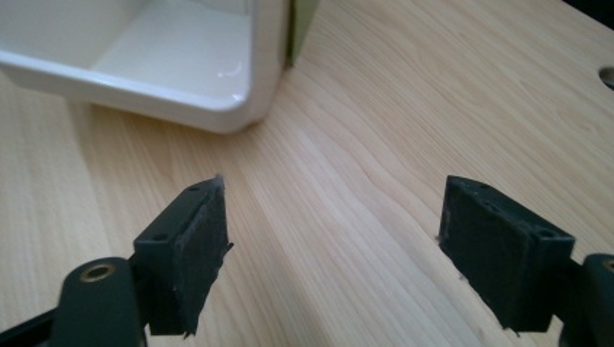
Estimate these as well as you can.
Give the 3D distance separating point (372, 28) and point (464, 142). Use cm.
around 15.6 cm
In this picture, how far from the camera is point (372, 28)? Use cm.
around 32.1 cm
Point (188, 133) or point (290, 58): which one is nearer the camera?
point (188, 133)
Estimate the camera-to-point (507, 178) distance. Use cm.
around 23.1 cm
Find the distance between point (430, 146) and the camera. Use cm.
around 23.9 cm
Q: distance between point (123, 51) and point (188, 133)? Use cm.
around 10.1 cm
